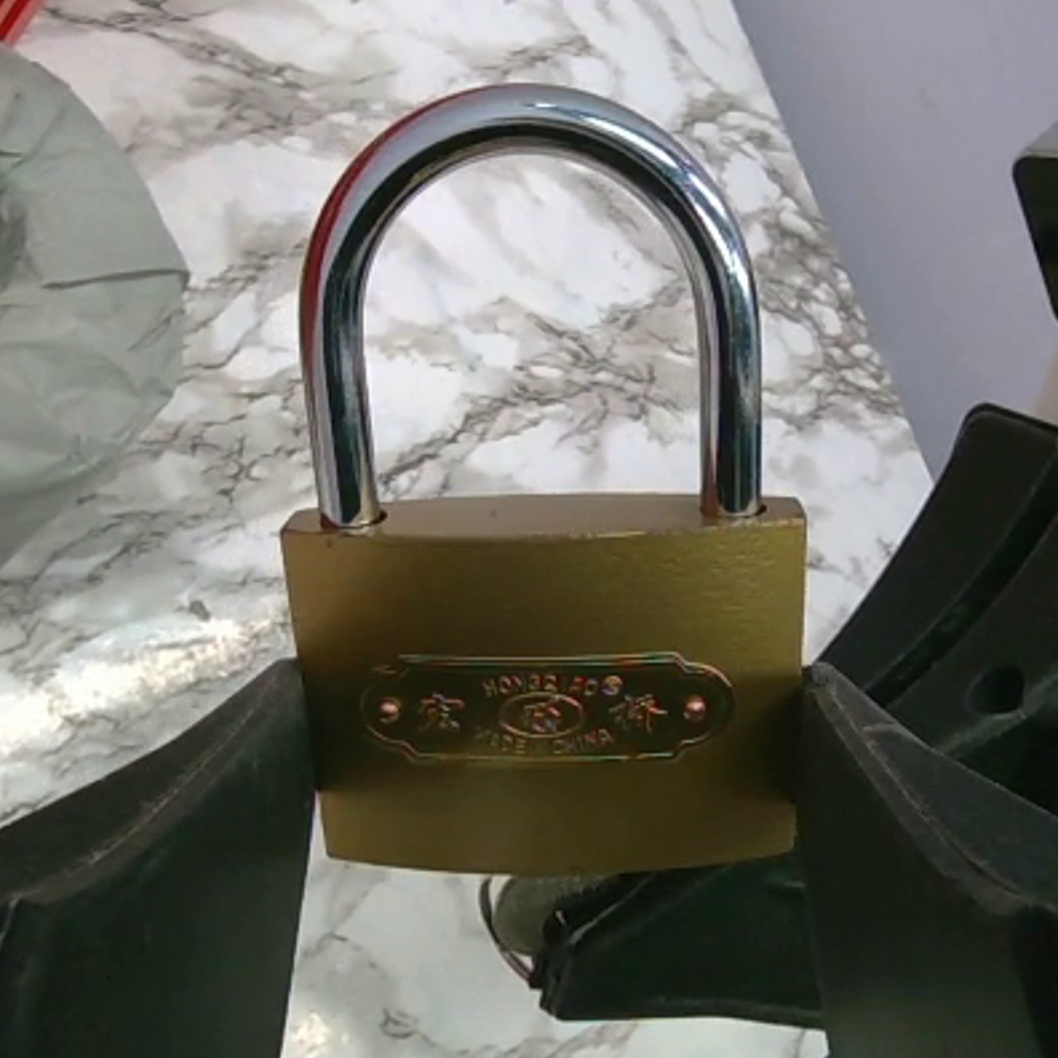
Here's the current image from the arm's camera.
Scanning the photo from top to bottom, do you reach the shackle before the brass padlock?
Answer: Yes.
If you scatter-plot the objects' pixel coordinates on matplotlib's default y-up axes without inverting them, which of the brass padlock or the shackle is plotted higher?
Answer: The brass padlock.
